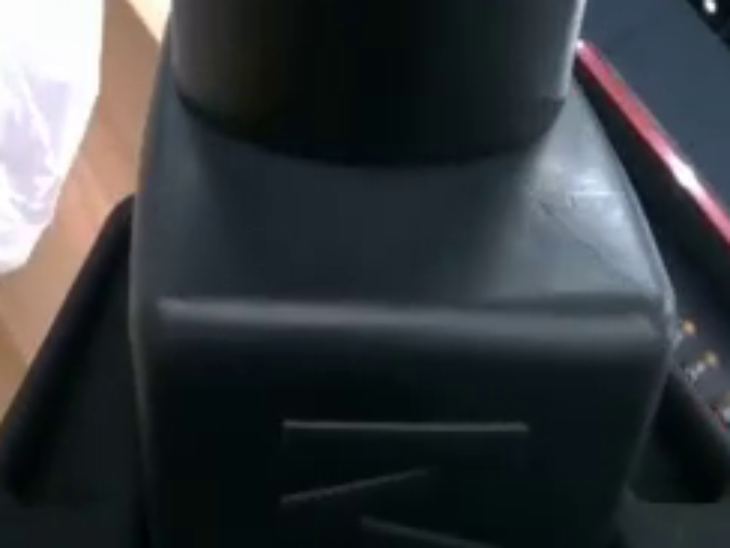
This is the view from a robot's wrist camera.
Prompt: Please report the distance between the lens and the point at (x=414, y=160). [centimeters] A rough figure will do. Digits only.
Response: 7

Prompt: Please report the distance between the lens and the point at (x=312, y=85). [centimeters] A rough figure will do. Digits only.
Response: 7

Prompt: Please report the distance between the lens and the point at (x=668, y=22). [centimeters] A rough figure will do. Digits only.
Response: 243

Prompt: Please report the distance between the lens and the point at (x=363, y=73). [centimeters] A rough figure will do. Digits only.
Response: 7

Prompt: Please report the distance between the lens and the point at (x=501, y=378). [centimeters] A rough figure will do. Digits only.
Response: 6

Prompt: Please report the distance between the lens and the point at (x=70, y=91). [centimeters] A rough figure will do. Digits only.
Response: 32

